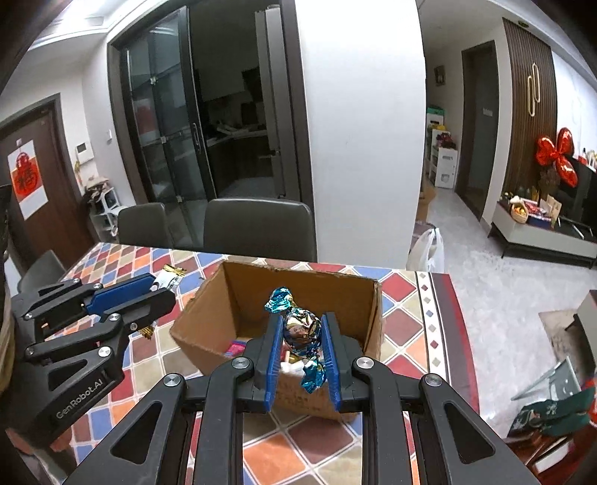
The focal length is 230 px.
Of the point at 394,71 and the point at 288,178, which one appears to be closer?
the point at 394,71

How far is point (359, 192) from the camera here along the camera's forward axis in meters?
1.18

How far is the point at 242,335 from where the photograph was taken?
1.272 feet

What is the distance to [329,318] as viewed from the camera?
111mm

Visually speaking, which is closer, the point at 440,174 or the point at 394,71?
the point at 394,71

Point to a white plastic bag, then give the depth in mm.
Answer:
[429,246], 1273 mm

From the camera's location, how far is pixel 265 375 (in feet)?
0.24

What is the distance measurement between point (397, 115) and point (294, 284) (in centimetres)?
101.9

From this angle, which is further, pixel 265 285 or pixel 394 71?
pixel 394 71

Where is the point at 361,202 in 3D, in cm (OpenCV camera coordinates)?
(32.6, -29.9, 121.2)

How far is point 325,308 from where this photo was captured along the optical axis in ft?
1.08

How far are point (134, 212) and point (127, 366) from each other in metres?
0.70

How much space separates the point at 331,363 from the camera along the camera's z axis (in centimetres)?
8.2

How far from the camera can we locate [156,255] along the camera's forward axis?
64.9 cm

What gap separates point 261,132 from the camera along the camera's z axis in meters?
2.83

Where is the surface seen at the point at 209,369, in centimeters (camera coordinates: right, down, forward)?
(-11.6, 14.1, 25.0)

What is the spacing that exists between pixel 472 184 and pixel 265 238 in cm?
288.7

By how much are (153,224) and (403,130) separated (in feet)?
3.90
